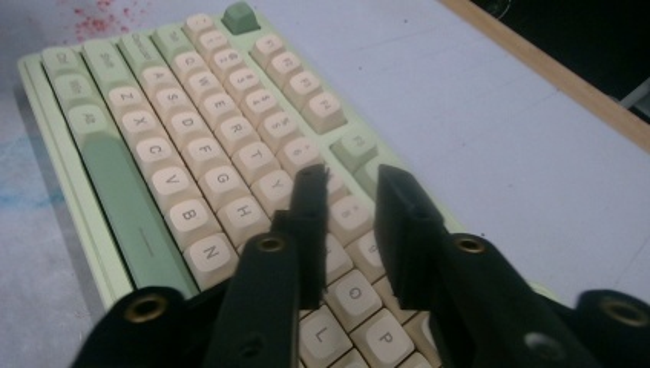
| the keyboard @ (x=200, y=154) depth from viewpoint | 15.0 cm |
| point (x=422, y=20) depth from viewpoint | 33.5 cm |
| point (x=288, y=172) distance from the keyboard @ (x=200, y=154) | 4.1 cm |
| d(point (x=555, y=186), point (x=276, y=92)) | 20.0 cm |
